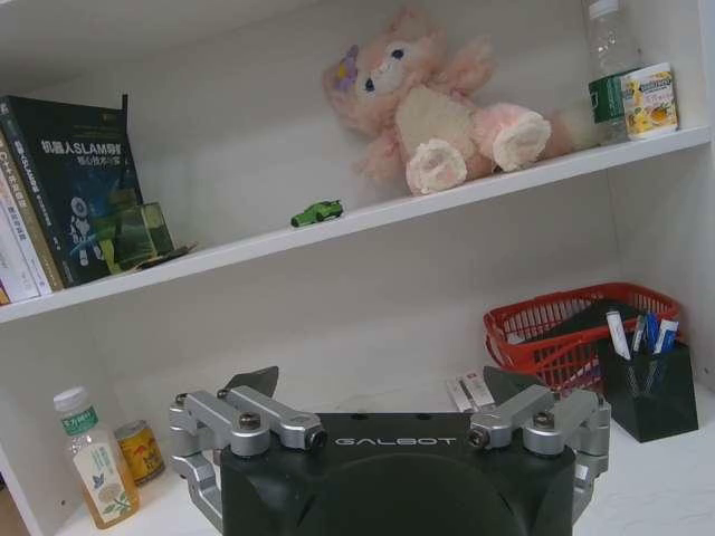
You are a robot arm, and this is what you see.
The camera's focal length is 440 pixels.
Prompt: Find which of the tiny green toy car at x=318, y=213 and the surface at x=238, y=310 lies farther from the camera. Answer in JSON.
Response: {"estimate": "surface at x=238, y=310"}

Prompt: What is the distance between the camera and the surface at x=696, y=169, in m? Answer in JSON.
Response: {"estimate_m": 0.511}

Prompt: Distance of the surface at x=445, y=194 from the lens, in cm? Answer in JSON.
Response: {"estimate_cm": 50.2}

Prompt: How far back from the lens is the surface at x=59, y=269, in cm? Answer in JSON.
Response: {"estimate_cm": 60.0}

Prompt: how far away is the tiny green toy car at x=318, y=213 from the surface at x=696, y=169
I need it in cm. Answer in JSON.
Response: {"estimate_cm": 45.2}

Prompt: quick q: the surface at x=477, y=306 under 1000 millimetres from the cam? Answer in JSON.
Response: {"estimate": true}

